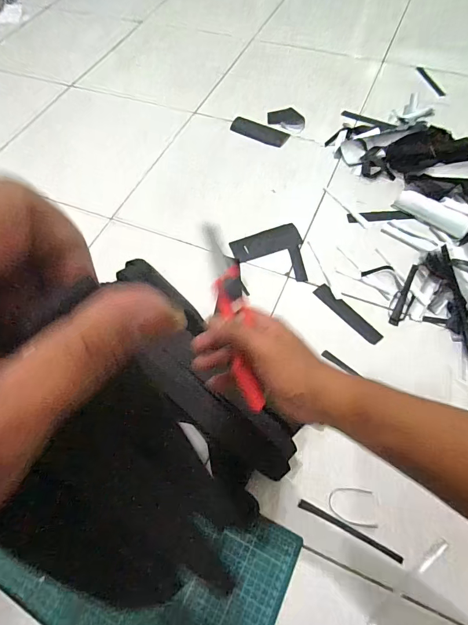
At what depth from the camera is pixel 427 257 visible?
686mm

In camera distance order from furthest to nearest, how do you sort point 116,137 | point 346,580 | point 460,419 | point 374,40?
point 374,40, point 116,137, point 346,580, point 460,419

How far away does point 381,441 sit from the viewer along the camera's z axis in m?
0.29

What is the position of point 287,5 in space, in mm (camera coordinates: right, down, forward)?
(178, -1016, 1226)

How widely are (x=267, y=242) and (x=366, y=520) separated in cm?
50.0

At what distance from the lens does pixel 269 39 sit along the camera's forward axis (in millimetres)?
1127

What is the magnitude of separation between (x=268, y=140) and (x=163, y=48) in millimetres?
561

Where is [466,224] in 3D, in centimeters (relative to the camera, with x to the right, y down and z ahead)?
(44.4, -16.7, 70.6)

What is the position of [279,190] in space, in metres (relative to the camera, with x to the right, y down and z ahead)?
(0.100, -0.267, 0.811)

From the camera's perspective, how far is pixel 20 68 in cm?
119.7

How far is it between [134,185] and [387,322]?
0.61 meters

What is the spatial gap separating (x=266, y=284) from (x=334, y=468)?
332 millimetres

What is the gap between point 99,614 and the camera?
1.510 ft

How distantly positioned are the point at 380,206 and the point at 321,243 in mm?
161

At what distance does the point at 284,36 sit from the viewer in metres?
1.12

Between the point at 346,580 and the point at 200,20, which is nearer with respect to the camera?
the point at 346,580

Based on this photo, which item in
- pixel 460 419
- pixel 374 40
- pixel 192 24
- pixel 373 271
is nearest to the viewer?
pixel 460 419

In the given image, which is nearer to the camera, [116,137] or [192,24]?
[116,137]

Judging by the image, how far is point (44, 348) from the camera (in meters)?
0.11

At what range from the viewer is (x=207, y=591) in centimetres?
46.3

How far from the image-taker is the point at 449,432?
0.834 feet

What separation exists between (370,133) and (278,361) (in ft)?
2.47

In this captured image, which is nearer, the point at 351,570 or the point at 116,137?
the point at 351,570
